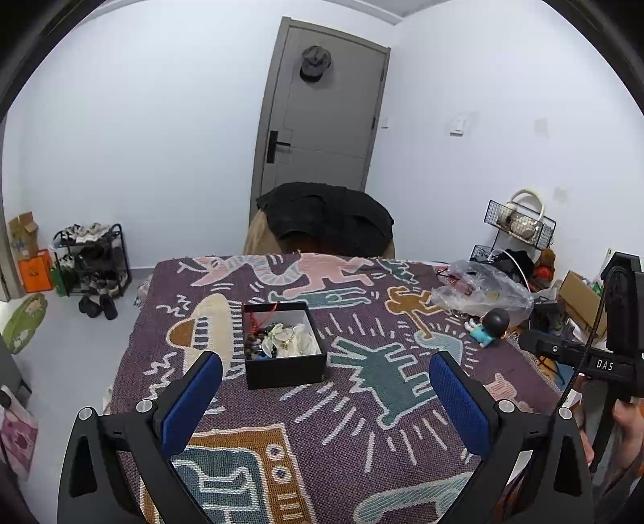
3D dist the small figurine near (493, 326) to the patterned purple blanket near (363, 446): 35.6 centimeters
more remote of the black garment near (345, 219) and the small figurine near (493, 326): the black garment
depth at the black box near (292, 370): 29.6 centimeters
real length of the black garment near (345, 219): 48.6 centimeters
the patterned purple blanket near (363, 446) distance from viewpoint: 24.8 centimeters
